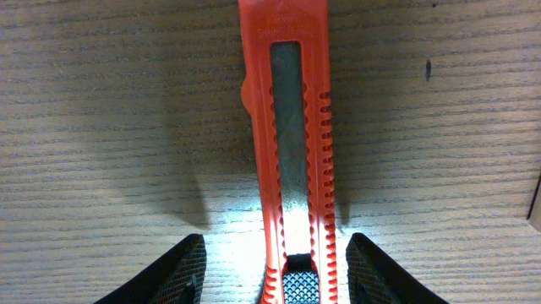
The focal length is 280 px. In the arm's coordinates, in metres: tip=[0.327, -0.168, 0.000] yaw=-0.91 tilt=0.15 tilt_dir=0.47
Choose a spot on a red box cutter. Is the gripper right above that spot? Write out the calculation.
Red box cutter: pixel (279, 21)
Where the gripper would land: (269, 249)
Gap right in the picture ≈ 0.003 m
Gap up in the picture ≈ 0.072 m
Picture right, in the arm's axes = (cos(yaw), sin(yaw)) = (cos(-0.91), sin(-0.91)) = (0.614, -0.790)
Picture up, in the arm's axes = (-sin(yaw), cos(yaw)) = (0.790, 0.614)
Move = gap right · picture right + gap up · picture up = 0.003 · (0.614, -0.790) + 0.072 · (0.790, 0.614) = (0.059, 0.042) m
Goal = tip + move = (0.327, -0.168) + (0.059, 0.042) = (0.386, -0.126) m
Length of the move = √(0.059² + 0.042²) = 0.072 m
Lined up (within 0.02 m)? 0.072 ≥ 0.02, so no
